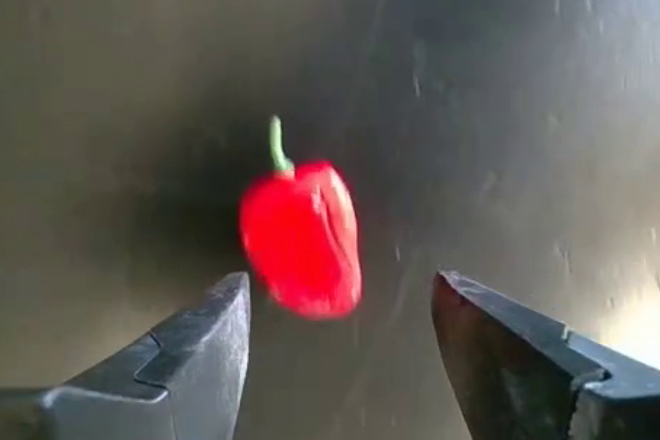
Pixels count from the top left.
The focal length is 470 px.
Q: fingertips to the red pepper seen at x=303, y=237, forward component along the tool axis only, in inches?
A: 0.3
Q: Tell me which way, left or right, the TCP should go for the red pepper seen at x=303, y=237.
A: left
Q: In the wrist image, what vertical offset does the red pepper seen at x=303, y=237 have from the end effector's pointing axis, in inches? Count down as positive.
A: -0.4
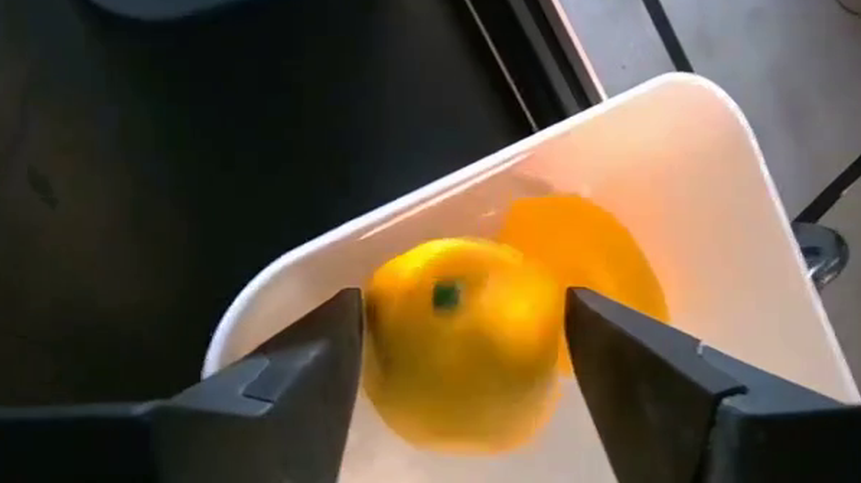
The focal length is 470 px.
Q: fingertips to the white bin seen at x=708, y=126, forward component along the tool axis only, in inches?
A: 1.1
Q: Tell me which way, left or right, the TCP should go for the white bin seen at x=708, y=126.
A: right
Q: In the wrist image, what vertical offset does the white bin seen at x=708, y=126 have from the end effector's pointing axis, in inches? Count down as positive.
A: -1.5
